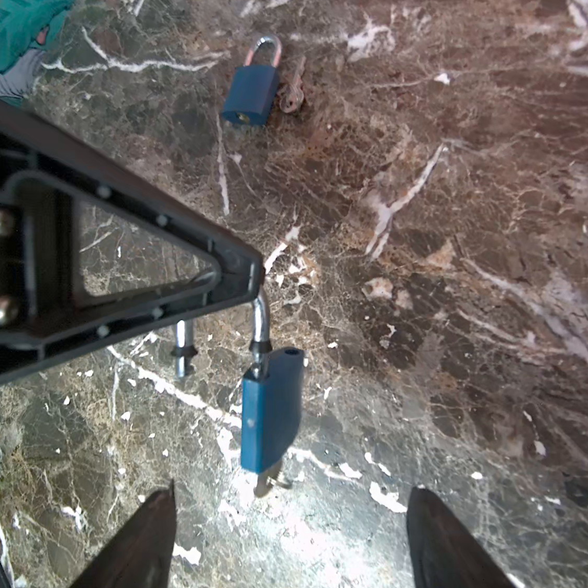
[request] In the displayed image, does the blue padlock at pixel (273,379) lie down or up relative to the lock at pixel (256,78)?
[reply] down
[request] If a person carried the lock to the blue padlock, would they be moving it farther from the camera or closer to the camera?
[reply] closer
